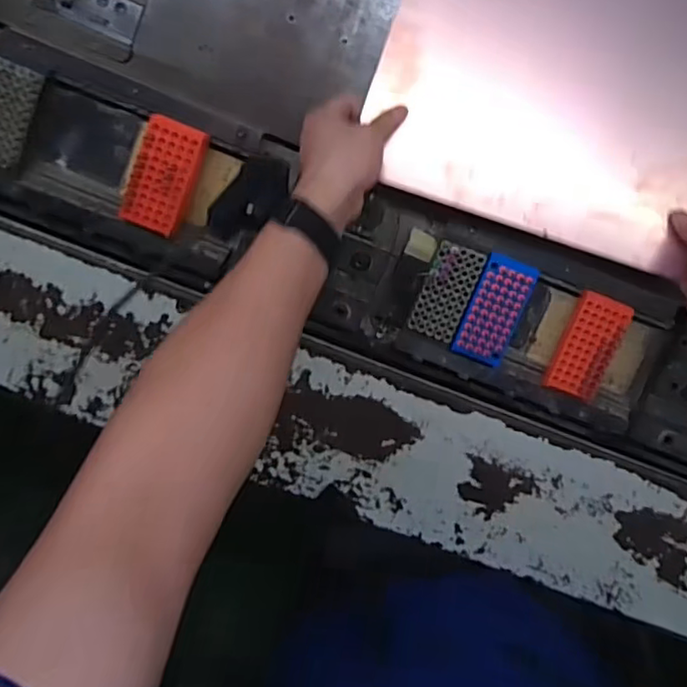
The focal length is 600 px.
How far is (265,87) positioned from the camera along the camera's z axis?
1.965ft

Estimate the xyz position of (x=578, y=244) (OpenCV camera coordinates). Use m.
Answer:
(0.230, -0.097, 0.550)

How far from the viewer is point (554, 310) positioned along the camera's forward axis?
0.658 metres

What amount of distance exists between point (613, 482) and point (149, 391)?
0.471m

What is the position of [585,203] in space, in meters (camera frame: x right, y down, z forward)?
(0.232, -0.133, 0.532)

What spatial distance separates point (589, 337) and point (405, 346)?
19.9cm

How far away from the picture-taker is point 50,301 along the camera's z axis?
64.4 centimetres

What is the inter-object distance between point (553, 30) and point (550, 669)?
0.559 meters

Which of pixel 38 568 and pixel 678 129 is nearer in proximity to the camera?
pixel 38 568

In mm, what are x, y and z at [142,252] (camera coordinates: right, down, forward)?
(-203, -103, 678)

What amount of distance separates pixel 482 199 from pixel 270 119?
236 millimetres

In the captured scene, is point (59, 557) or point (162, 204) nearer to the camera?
point (59, 557)

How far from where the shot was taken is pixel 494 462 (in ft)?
2.073

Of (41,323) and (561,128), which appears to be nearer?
(561,128)

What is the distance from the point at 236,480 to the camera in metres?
0.407

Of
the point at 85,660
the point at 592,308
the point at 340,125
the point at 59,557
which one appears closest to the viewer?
the point at 85,660

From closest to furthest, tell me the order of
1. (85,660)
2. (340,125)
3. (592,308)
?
(85,660)
(340,125)
(592,308)

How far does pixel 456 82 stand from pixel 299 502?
459 millimetres

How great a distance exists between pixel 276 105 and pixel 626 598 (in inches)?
25.05

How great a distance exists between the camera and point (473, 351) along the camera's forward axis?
0.638 m

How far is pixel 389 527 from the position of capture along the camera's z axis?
671 millimetres

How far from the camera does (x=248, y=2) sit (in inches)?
22.52

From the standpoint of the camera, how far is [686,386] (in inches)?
24.70
